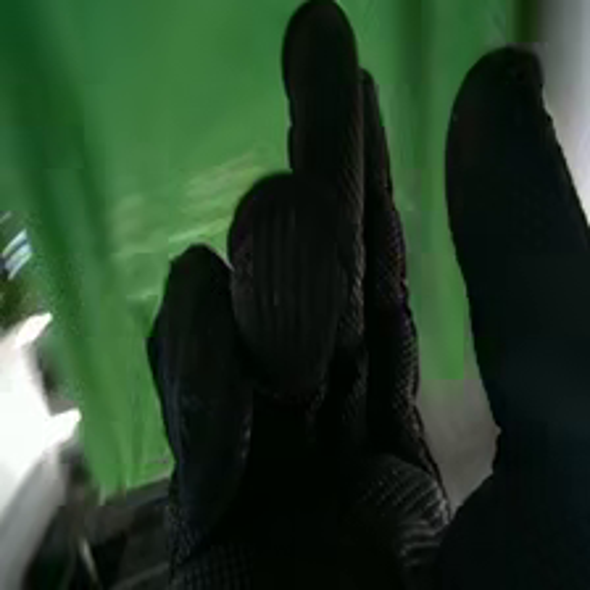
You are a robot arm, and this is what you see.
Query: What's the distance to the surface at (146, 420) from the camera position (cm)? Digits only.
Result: 133.4
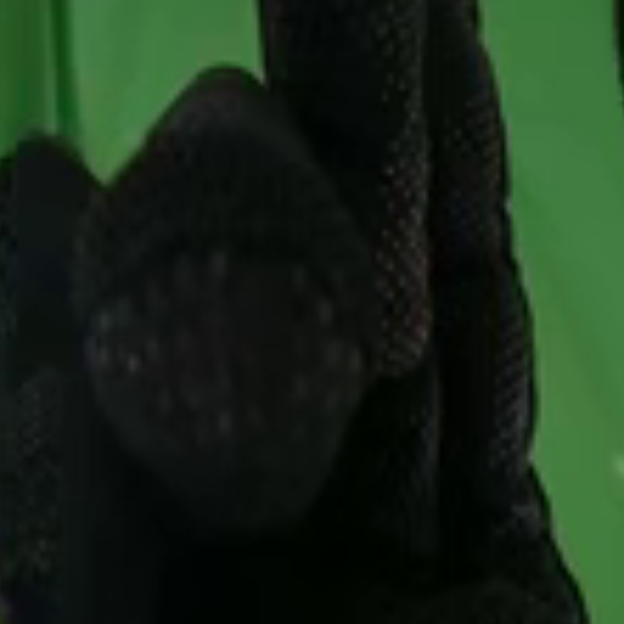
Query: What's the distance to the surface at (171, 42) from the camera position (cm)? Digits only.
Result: 123.5
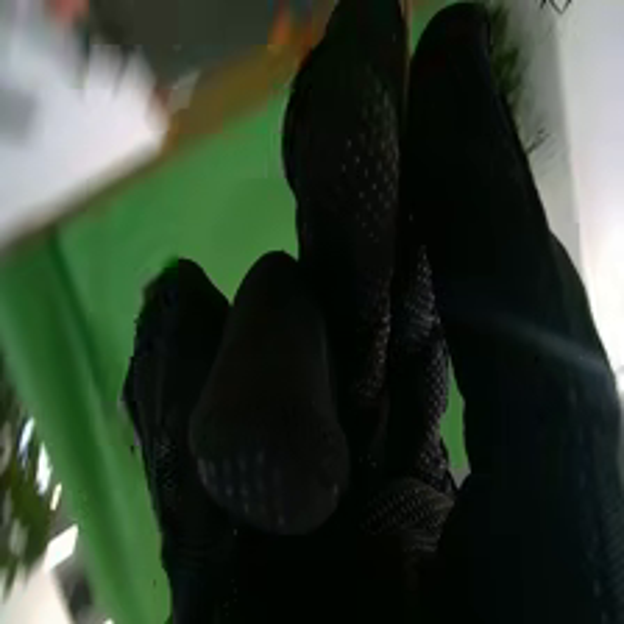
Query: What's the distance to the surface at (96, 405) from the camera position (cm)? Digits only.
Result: 122.1
